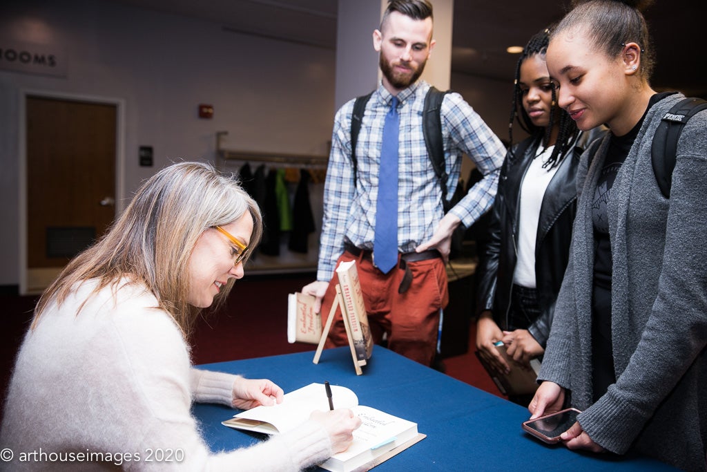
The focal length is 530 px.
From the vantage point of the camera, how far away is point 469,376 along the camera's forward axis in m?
3.80

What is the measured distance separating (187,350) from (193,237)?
21cm

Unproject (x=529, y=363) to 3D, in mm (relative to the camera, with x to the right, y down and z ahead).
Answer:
(543, 393, 1651)

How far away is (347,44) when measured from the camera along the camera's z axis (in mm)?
3252

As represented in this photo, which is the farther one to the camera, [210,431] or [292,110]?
[292,110]

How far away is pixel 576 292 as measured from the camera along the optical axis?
1.32 meters

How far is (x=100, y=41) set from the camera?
243 inches

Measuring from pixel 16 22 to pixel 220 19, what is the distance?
2224 mm

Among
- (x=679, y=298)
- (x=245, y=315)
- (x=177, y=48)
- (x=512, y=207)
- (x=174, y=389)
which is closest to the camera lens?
(x=174, y=389)

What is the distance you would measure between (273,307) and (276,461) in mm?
5097

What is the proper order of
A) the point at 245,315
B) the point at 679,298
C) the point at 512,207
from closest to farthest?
the point at 679,298 < the point at 512,207 < the point at 245,315

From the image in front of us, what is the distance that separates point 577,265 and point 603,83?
0.43 meters

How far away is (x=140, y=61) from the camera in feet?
21.1

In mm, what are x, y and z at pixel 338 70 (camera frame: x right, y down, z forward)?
(-93, -1034, 3350)

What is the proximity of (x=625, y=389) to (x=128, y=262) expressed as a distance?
100 cm

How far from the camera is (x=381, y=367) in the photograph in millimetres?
1596

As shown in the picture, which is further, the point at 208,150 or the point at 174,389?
the point at 208,150

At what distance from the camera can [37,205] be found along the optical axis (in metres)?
6.09

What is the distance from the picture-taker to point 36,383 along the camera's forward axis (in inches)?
35.5

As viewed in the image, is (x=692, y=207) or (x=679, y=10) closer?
(x=692, y=207)

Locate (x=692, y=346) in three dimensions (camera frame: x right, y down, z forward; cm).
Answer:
(64, 21, 101)

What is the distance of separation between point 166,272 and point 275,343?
3.63 meters

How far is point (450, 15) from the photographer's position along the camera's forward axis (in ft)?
10.0
